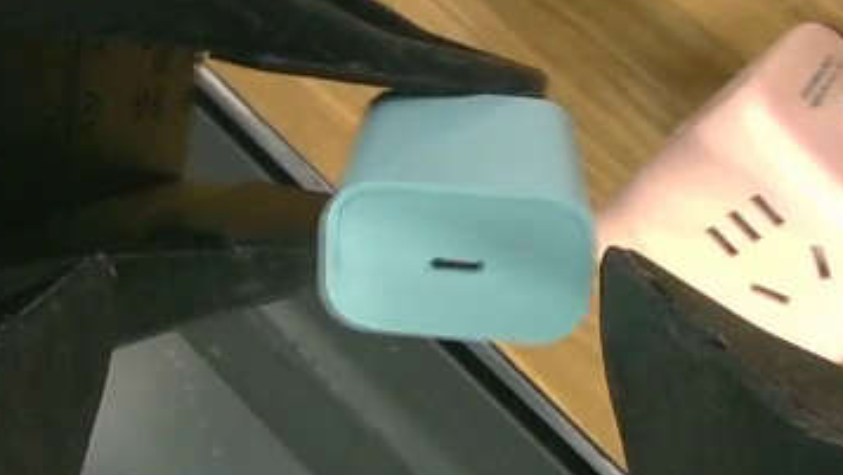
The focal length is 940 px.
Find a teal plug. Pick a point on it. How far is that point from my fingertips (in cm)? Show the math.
Where the fingertips would meet: at (354, 271), depth ≈ 14.9 cm
Teal plug: at (459, 232), depth ≈ 14.6 cm
Ahead = object depth − fingertip depth = 14.6 − 14.9 = -0.3 cm
Right of the fingertips ≈ 1.6 cm
Down from the fingertips ≈ -0.6 cm
Straight-line distance = √(ahead² + right² + down²) = √((-0.3)² + 1.6² + (-0.6)²) = 1.7 cm
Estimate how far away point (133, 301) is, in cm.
15.9
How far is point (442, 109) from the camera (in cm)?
17.2
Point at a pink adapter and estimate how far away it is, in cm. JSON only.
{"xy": [820, 209], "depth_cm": 17.9}
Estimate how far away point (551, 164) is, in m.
0.154
